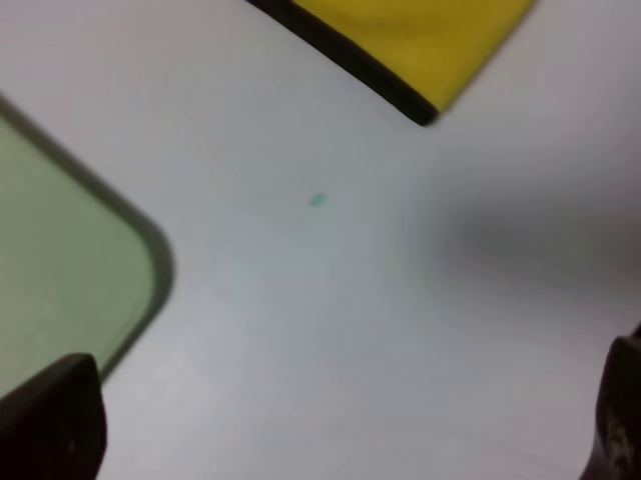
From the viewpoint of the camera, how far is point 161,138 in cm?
31.3

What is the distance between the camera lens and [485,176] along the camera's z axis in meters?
0.298

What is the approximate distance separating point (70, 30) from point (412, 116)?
18.2cm

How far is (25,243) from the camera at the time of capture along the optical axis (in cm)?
31.7

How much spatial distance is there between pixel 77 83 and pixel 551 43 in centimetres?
23.8

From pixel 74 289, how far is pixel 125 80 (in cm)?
11.1

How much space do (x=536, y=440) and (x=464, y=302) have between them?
7.4 centimetres

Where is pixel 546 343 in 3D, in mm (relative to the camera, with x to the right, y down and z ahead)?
(109, 51, 295)

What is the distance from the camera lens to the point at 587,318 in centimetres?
29.4

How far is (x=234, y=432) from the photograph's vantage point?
0.310 m

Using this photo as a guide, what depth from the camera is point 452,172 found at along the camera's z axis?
30.0 centimetres

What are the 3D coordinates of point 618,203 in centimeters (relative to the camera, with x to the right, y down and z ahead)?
(14.2, -1.6, 29.3)

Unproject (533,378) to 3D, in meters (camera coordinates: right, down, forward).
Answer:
(0.103, 0.068, 0.296)

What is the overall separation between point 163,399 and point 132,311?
0.157ft

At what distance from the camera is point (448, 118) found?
0.984 ft

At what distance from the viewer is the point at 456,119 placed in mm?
300

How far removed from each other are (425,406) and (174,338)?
0.130 metres

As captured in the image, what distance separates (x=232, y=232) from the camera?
30.9 centimetres
